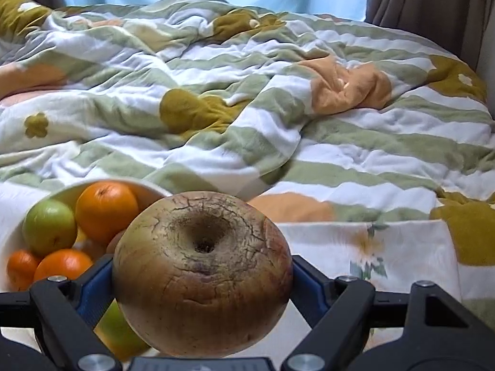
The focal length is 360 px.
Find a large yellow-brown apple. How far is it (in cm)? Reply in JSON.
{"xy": [202, 274], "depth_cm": 10.4}
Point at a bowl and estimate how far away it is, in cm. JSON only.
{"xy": [8, 250], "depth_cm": 29.6}
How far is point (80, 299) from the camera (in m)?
0.10
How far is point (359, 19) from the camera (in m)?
1.21
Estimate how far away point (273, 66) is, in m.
0.81
